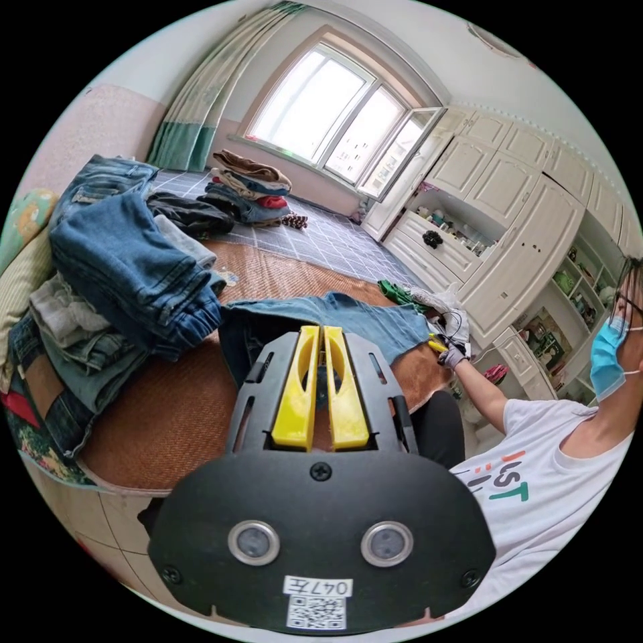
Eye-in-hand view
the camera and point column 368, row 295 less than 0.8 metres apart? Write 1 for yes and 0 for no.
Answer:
0
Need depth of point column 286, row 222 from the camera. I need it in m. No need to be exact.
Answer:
About 1.53 metres from the camera.
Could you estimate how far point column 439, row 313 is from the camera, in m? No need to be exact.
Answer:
I'd say 1.81 metres.
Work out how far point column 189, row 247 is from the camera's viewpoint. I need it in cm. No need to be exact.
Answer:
Somewhere near 46 centimetres.
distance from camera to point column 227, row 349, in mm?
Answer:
Estimated at 412 millimetres.
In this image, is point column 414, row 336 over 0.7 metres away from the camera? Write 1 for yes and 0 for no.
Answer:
1
